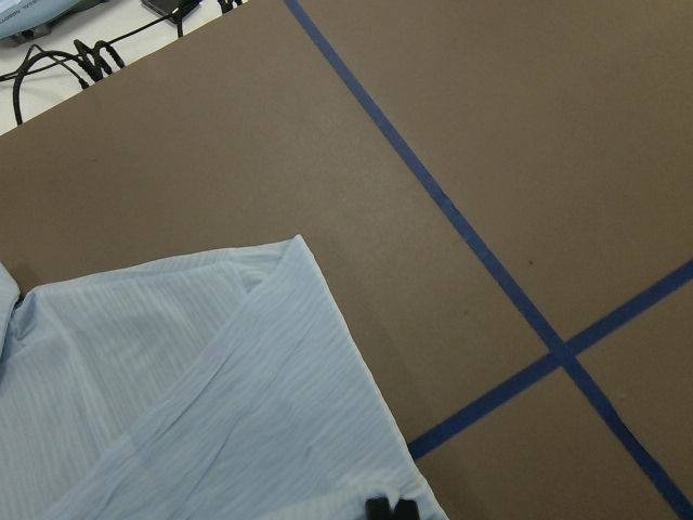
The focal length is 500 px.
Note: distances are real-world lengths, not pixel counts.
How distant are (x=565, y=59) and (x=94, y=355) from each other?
415 millimetres

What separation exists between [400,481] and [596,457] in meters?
0.112

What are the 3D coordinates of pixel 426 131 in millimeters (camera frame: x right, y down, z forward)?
(60, -97, 384)

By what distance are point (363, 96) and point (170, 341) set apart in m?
0.239

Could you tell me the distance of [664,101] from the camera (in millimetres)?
365

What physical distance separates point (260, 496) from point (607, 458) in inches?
7.83

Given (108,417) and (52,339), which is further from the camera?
(52,339)

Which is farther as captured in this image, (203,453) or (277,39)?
(277,39)

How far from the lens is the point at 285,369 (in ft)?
1.044

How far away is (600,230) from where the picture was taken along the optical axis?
13.12 inches

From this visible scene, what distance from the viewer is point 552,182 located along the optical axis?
352mm

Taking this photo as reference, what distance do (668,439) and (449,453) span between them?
12.1 cm

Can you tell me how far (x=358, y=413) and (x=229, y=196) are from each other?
0.193 meters

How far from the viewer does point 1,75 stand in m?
0.619

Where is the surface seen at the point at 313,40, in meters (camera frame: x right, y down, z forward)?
(-0.030, -0.191, 0.439)

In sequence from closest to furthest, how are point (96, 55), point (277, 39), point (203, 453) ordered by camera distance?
point (203, 453) → point (277, 39) → point (96, 55)

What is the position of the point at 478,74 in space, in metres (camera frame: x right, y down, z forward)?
(0.104, -0.147, 0.399)

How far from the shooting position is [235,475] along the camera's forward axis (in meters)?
0.300

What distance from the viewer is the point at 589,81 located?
1.251ft

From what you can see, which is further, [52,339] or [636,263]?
[52,339]

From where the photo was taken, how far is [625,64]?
0.383m

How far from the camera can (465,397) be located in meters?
0.303

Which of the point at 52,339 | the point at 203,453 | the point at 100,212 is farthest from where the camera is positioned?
the point at 100,212
